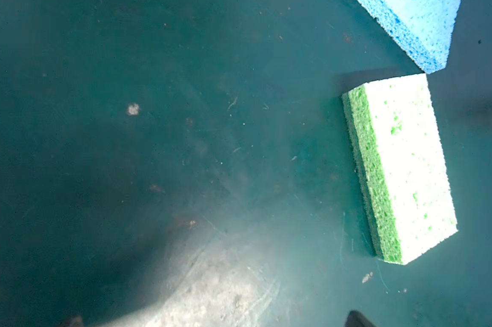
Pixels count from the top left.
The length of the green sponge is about 11.1 centimetres.
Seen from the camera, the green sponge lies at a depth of 18.7 centimetres.
